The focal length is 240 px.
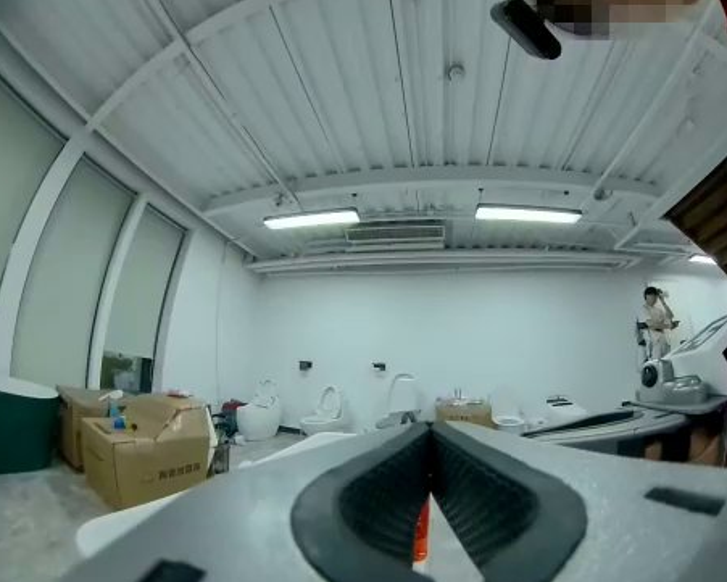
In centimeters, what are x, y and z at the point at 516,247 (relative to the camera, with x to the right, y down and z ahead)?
(243.5, -74.8, 339.9)

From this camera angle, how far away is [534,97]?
134.2 cm

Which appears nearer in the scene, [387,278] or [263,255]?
[387,278]

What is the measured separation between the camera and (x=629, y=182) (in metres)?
1.586

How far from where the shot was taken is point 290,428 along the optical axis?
3.502 meters

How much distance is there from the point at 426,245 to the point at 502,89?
2.134 metres

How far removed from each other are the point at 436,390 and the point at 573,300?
101.40 inches

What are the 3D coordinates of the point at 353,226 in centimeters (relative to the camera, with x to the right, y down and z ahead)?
(-14.4, -86.7, 328.7)

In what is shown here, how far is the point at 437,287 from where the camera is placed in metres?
3.569

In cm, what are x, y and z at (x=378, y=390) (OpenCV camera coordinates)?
(17.0, 142.4, 332.5)

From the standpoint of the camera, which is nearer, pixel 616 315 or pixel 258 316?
pixel 616 315

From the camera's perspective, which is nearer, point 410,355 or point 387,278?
point 410,355

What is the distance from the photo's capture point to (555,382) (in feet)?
8.576

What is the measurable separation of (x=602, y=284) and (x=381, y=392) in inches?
156.37

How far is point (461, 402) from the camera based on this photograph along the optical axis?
2449 millimetres

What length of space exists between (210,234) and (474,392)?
14.658 ft

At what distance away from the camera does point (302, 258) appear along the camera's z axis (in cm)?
387.6

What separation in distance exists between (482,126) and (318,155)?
5.256 ft

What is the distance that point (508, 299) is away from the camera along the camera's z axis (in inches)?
125.78

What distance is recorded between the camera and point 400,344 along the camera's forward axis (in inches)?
136.02

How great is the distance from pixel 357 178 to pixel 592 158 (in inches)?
97.45

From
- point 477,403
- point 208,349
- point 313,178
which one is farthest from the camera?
point 208,349

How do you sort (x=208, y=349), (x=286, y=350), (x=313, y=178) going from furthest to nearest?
(x=286, y=350)
(x=208, y=349)
(x=313, y=178)
